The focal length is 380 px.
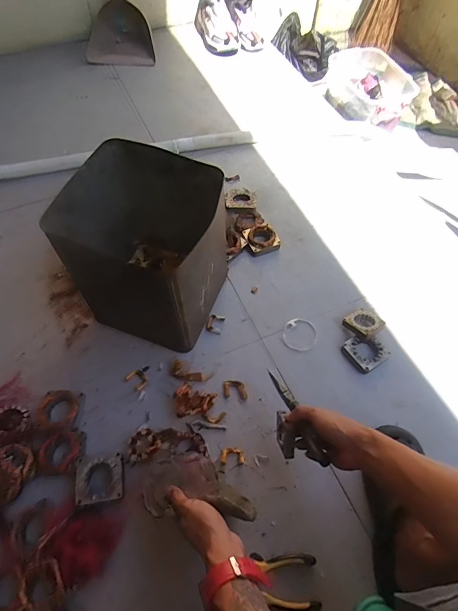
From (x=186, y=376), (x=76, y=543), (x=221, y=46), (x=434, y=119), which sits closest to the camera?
(x=76, y=543)

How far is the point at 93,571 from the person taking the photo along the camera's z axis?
57.9 centimetres

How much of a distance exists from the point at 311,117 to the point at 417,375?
947 mm

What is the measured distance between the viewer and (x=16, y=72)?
1.297m

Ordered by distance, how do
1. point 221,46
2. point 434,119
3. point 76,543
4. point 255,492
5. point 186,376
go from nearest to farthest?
point 76,543
point 255,492
point 186,376
point 221,46
point 434,119

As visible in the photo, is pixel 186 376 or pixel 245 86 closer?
pixel 186 376

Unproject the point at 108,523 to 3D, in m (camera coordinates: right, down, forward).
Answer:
(-0.195, 0.355, 0.623)

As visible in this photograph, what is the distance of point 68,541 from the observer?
0.599 metres

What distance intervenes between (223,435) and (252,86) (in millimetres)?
1294

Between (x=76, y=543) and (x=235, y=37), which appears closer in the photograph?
(x=76, y=543)

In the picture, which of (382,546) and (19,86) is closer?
(382,546)

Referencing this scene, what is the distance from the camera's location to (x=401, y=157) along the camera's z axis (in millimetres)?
1335

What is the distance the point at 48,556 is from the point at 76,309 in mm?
460

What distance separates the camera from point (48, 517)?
629 mm

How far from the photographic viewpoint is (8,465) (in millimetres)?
638

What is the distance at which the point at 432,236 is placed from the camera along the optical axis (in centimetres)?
107.3

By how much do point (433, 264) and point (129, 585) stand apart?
1.049 m

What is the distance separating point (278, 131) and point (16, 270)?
0.980 metres

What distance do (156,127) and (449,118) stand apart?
1.258 m

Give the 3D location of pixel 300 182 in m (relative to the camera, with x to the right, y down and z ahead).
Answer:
(0.257, -0.441, 1.372)

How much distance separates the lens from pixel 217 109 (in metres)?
1.237

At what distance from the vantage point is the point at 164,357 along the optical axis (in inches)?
31.19

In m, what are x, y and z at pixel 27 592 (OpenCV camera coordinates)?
(-0.303, 0.431, 0.576)
